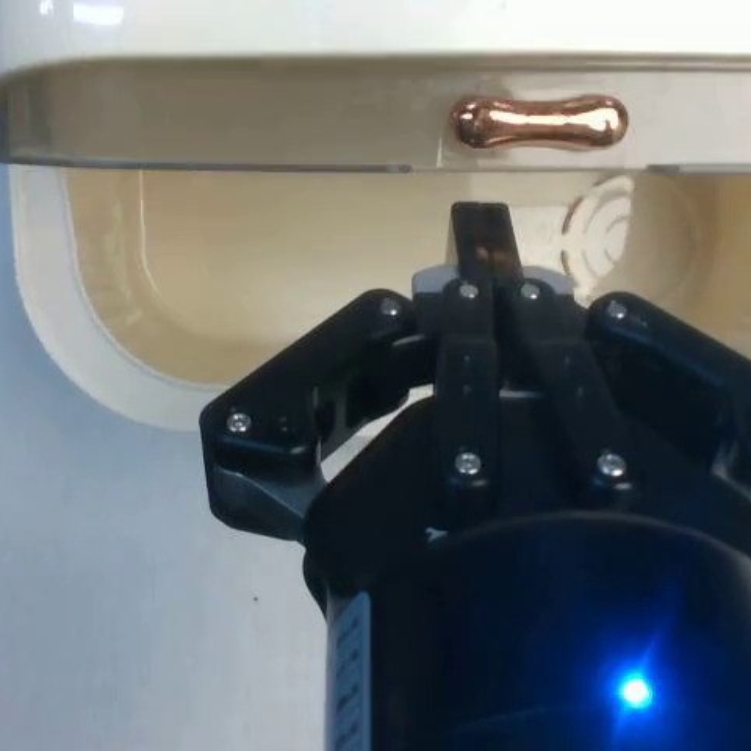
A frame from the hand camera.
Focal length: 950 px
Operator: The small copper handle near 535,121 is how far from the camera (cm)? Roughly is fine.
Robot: The camera is 25 centimeters from the small copper handle near 535,121.
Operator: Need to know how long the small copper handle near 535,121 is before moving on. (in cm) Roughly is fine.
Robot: It measures roughly 5 centimeters.
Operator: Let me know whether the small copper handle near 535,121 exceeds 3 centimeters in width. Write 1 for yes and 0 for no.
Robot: 0
